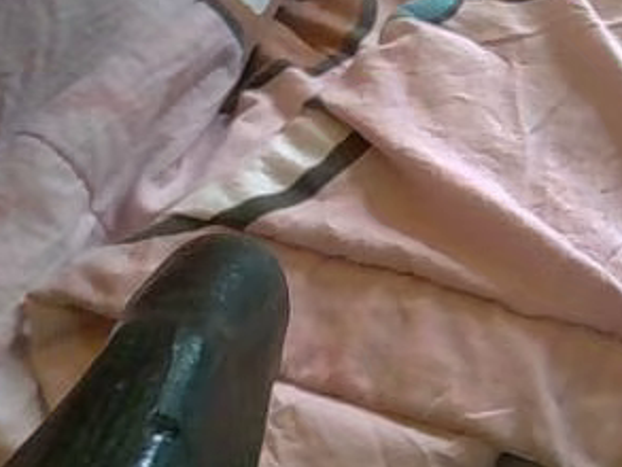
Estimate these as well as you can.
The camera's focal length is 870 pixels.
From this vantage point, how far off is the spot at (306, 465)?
11.7 in.

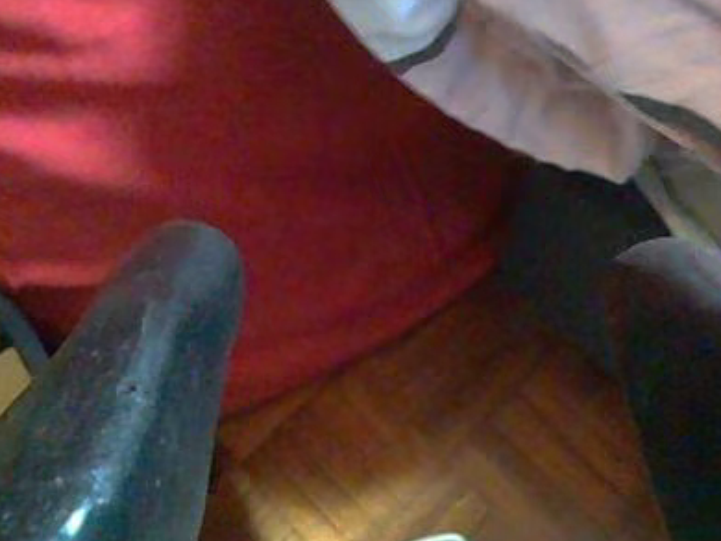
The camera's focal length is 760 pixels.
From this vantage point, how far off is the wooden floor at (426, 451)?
24.4 in.

